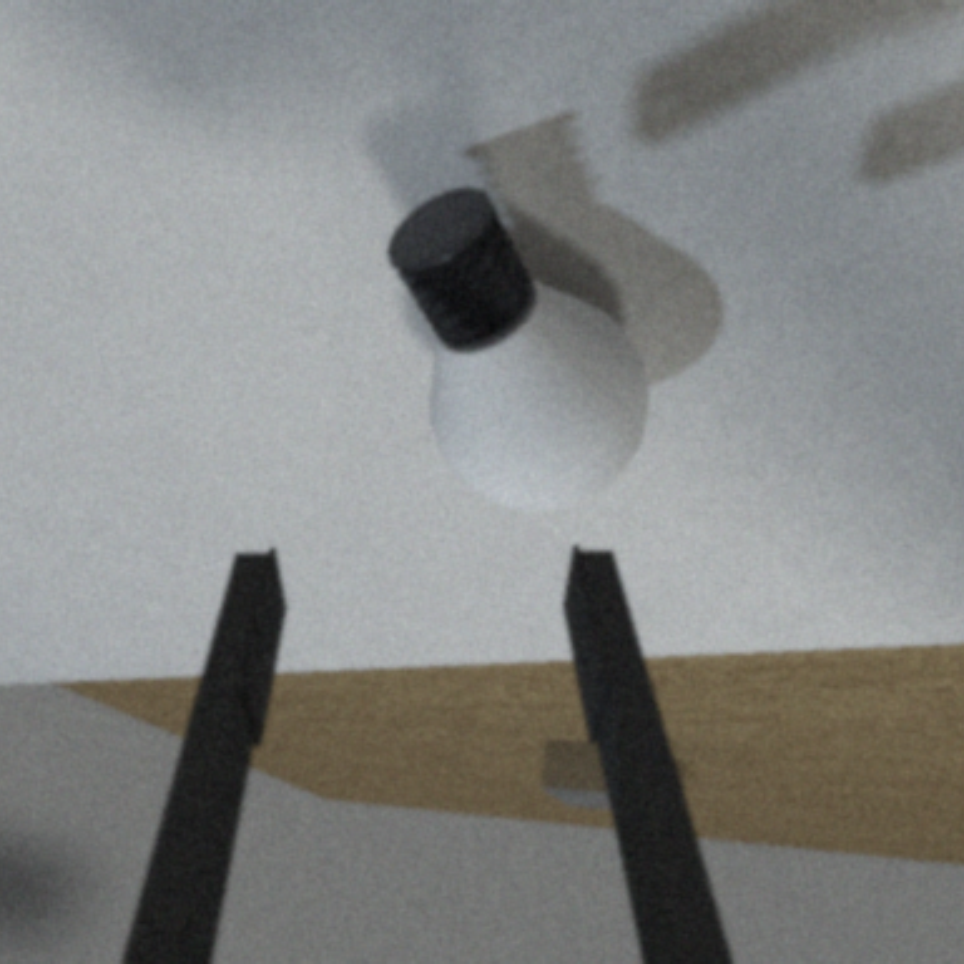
Sideways move to line up with the bulb at (515, 362), please. (in inches) Format: JSON Use signs: + is left.
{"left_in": -0.8}
Along the gripper's axis, how far is the bulb at (515, 362) ahead of the jaws? (in inches) Format: JSON
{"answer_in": 2.4}
how far ahead of the gripper tips is the spot at (859, 21) along its axis
(in inches) Format: JSON
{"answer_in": 2.9}
